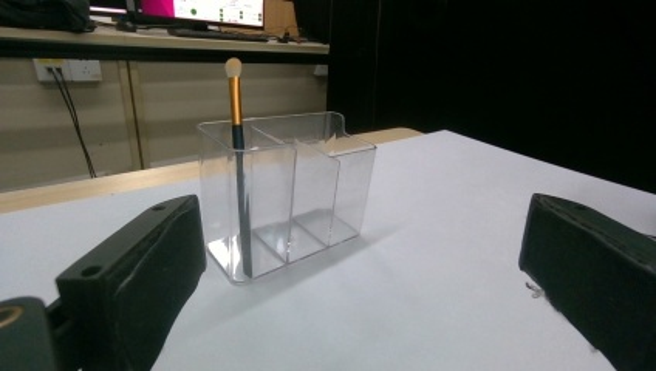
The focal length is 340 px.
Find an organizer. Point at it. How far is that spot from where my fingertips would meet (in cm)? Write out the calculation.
Where the fingertips would meet: pixel (357, 207), depth ≈ 11.4 cm
Organizer: pixel (285, 187), depth ≈ 22.4 cm
Ahead = object depth − fingertip depth = 22.4 − 11.4 = 11.0 cm
Right of the fingertips ≈ -3.8 cm
Down from the fingertips ≈ -0.6 cm
Straight-line distance = √(ahead² + right² + down²) = √(11.0² + (-3.8)² + (-0.6)²) = 11.7 cm
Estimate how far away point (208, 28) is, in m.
1.681
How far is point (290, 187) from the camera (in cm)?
22.7
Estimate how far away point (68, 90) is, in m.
1.126
